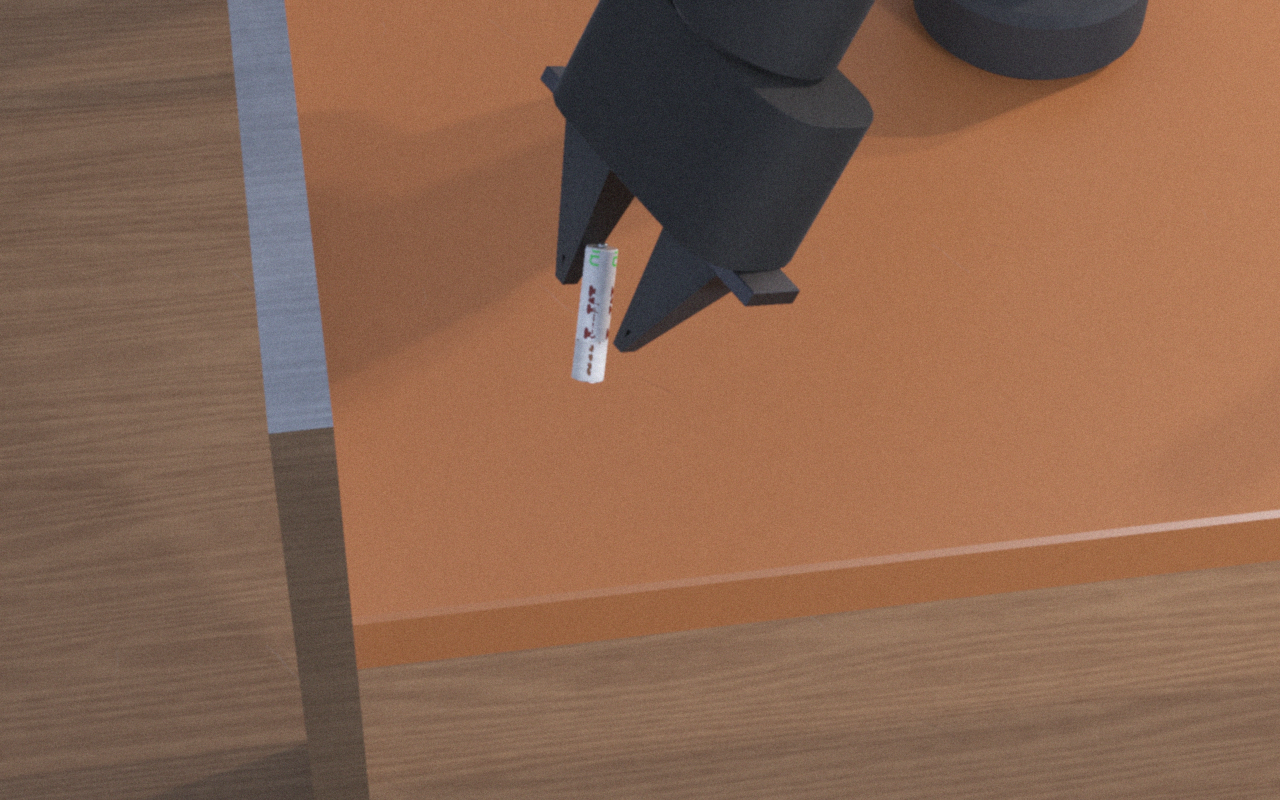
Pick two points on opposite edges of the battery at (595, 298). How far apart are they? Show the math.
Real size ≈ 4.6 cm
Endpoints: (587, 381), (602, 242)
Size in pixels = √((602 - 587)² + (381 - 242)²) = 140 px
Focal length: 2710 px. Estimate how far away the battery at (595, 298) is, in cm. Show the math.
Depth = focal length · real size / size in pixels = 2710 · 4.6 / 140 = 89.0 cm
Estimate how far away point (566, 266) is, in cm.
88.4
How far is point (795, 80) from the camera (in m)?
0.81
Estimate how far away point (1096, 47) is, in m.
1.10
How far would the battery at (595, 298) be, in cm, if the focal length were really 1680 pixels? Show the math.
Depth = focal length · real size / size in pixels = 1680 · 4.6 / 140 = 55.2 cm
